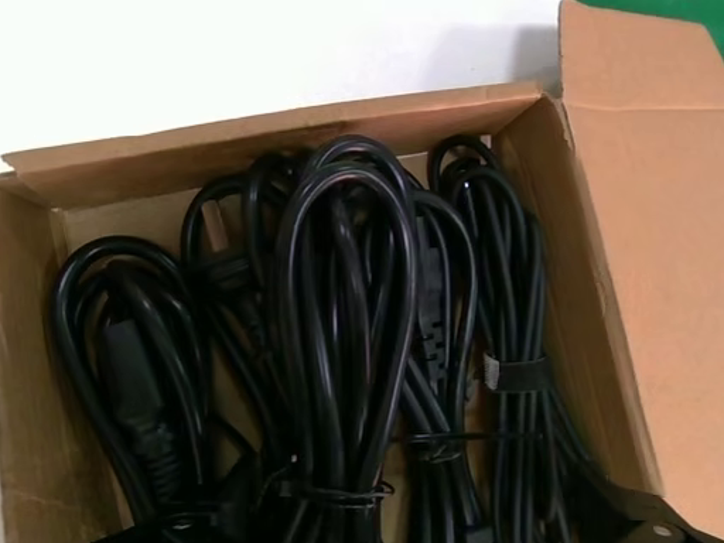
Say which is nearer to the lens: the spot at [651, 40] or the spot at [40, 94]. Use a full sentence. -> Between the spot at [651, 40] and the spot at [40, 94], the one more in the foreground is the spot at [40, 94].
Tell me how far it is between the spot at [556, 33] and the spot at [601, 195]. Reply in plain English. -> Straight-line distance, the spot at [556, 33] to the spot at [601, 195]: 9.9 cm.
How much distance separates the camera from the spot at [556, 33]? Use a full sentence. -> The distance between the lens and the spot at [556, 33] is 26.1 cm.
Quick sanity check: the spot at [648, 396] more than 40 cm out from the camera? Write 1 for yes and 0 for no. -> 0
